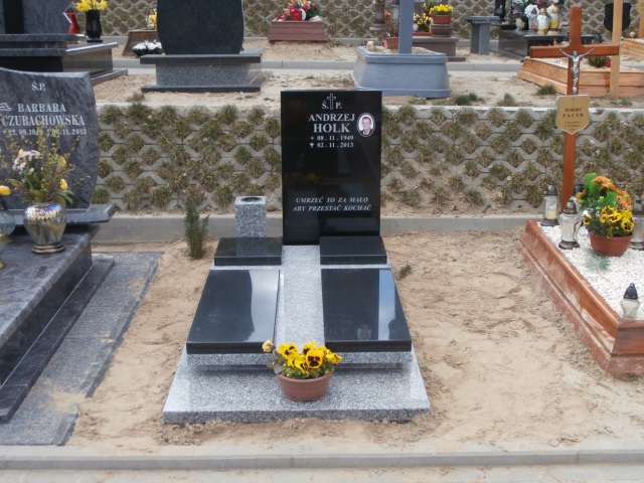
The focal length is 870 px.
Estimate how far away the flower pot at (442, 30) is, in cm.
959.3
